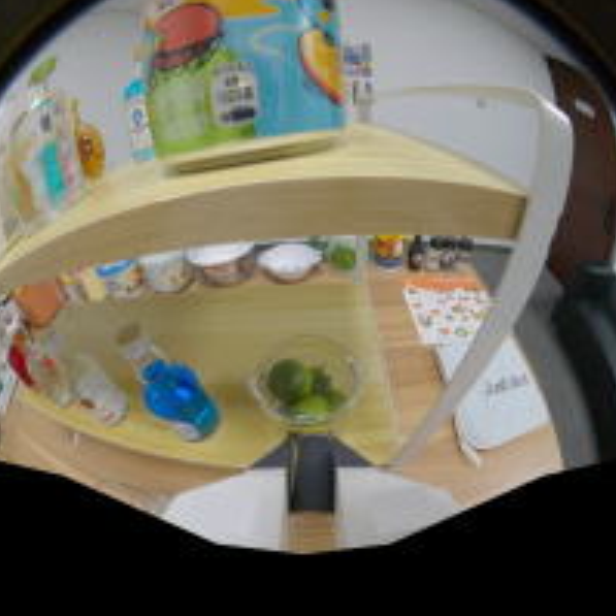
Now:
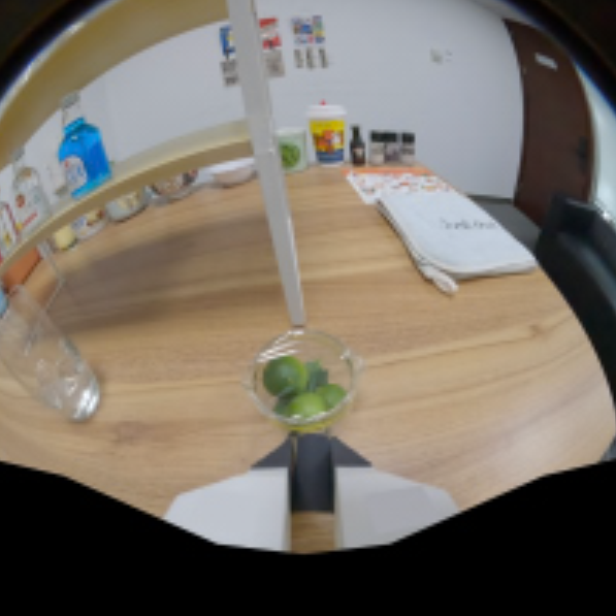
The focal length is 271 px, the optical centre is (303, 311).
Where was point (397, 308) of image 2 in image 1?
[435, 479]
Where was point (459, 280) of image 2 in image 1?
[484, 453]
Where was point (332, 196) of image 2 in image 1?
[392, 328]
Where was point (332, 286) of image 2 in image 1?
hidden
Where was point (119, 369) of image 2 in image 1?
hidden
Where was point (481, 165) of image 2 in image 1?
hidden
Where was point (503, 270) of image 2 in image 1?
[519, 436]
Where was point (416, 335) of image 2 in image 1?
hidden
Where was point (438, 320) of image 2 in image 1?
[460, 488]
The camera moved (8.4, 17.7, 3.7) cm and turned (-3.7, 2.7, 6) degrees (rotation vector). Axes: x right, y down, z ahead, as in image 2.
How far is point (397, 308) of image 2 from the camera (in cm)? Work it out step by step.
Match in image 1: (435, 479)
Lens distortion: too large to triangulate
Estimated depth ≈ 24.1 cm
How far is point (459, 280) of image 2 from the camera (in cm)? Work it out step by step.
Match in image 1: (484, 453)
Lens distortion: too large to triangulate
Estimated depth ≈ 25.4 cm
